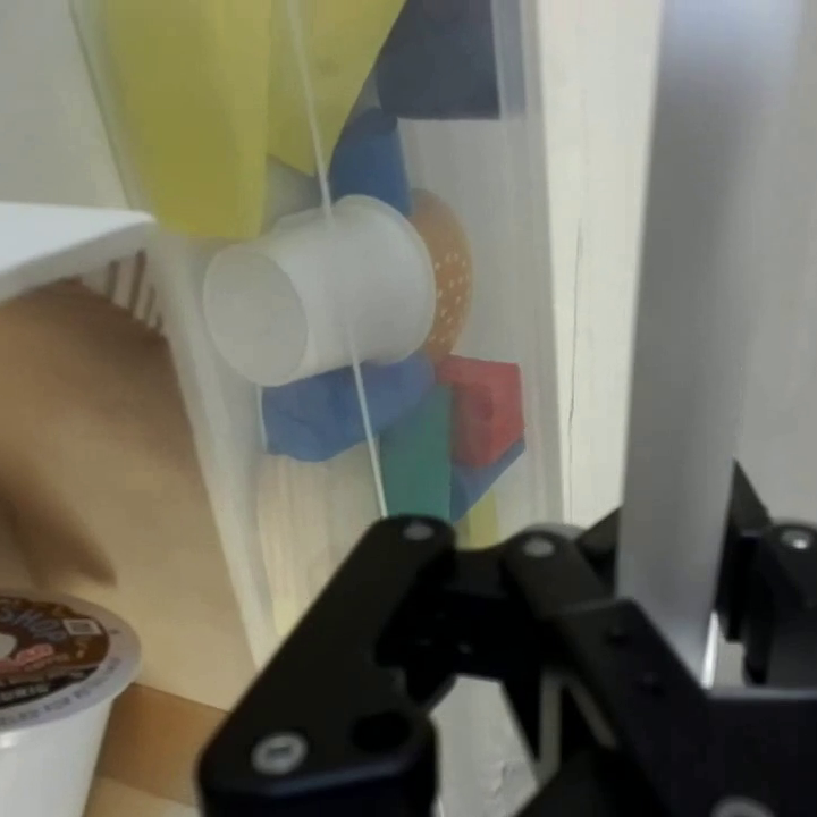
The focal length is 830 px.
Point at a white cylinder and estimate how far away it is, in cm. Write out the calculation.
Pixel: (326, 281)
Edges: (204, 312), (431, 267)
Size in pixels = sqrt((431 - 204)**2 + (312 - 267)**2) = 231 px
Actual size ~ 6.2 cm
Depth = focal length * actual size / size in pixels = 830 * 6.2 / 231 = 22.3 cm
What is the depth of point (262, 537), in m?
0.25
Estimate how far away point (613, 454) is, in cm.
59.3
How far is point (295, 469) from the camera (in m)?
0.26
